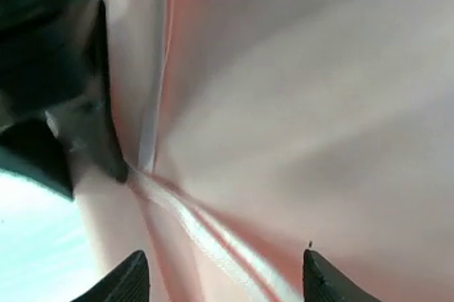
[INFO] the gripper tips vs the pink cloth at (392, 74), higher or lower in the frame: lower
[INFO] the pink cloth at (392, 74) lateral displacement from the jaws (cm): right: 5.8
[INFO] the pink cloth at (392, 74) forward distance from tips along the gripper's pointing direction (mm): 64
